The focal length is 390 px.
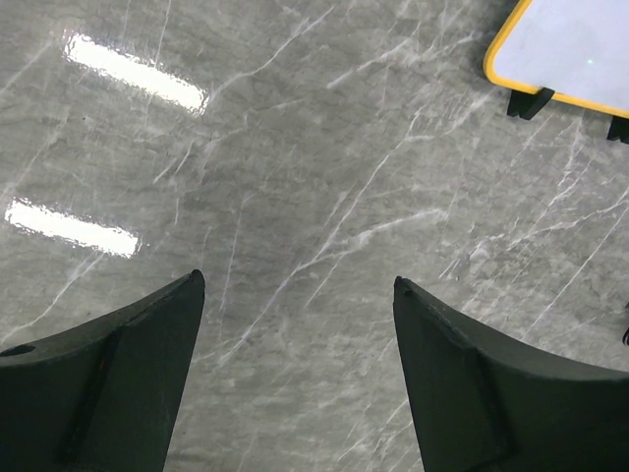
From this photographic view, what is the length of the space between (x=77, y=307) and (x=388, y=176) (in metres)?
0.268

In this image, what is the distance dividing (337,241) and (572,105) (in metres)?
0.287

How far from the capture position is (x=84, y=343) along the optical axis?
79 millimetres

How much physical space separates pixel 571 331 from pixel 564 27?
0.365 m

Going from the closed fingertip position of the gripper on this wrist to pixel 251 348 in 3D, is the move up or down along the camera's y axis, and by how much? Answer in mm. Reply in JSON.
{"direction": "down", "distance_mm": 78}

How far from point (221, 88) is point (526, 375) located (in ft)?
0.884

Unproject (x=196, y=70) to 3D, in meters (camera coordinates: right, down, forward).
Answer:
(-0.082, -0.117, 0.267)

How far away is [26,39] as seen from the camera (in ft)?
0.759

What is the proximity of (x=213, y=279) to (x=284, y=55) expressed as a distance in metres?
0.180

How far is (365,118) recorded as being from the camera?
0.318 metres

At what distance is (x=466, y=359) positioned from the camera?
0.264ft

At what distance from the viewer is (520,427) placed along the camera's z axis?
61mm

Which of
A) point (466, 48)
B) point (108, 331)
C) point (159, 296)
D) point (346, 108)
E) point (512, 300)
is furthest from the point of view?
point (512, 300)

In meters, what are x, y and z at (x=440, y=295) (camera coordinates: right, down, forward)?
(0.131, 0.058, 0.393)

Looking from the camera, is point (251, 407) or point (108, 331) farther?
point (251, 407)

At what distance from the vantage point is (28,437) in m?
0.061

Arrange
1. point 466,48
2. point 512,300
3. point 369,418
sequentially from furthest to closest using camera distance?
point 512,300
point 369,418
point 466,48

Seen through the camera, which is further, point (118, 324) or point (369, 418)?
point (369, 418)

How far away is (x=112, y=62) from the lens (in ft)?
0.817

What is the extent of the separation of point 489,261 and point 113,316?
38.8cm

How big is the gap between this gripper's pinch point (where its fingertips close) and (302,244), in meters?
0.178

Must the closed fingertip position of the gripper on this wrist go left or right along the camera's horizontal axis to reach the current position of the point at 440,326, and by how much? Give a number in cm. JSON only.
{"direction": "right", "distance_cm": 3.8}

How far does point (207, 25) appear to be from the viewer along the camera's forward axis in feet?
0.861

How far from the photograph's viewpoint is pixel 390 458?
0.428m

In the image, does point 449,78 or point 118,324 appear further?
point 449,78

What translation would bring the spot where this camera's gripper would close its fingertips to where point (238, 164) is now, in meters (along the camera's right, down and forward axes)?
(-0.051, -0.074, 0.143)

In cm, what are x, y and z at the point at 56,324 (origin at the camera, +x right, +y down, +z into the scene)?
(-18.7, 6.3, 27.7)
